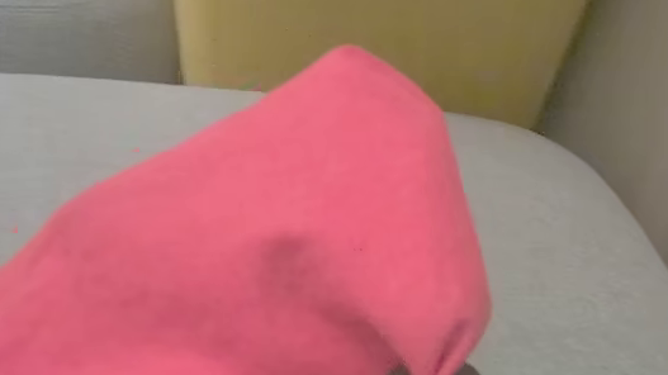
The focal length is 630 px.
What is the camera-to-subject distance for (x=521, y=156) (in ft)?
1.467

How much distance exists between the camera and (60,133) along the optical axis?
35.7 centimetres

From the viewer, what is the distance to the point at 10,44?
0.526m

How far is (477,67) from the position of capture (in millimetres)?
513

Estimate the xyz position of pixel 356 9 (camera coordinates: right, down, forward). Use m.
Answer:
(0.018, -0.120, 0.471)

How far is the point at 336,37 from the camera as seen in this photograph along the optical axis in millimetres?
483

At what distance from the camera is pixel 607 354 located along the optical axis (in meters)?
0.295

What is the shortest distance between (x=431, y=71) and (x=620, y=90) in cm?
14.8

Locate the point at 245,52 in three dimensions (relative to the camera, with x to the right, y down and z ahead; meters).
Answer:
(-0.062, -0.094, 0.499)

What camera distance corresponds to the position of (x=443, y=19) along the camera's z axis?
0.482 meters

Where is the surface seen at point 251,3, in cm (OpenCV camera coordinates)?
(-5.3, -12.1, 47.5)

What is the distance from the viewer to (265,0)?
47.1 cm

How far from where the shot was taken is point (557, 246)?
35.7 centimetres
